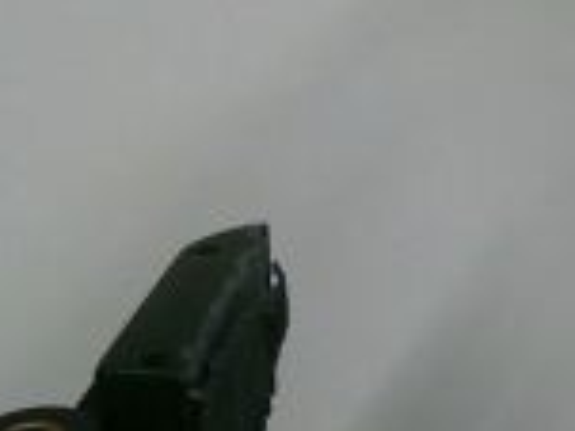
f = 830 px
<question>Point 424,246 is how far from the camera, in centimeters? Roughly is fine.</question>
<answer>20 cm</answer>
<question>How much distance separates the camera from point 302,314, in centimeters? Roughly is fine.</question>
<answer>19 cm</answer>
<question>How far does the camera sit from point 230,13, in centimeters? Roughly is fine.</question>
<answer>24 cm</answer>
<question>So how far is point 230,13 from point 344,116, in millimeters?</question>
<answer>49 mm</answer>
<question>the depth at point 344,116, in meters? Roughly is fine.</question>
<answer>0.22 m</answer>
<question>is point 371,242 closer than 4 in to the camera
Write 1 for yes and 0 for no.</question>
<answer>0</answer>
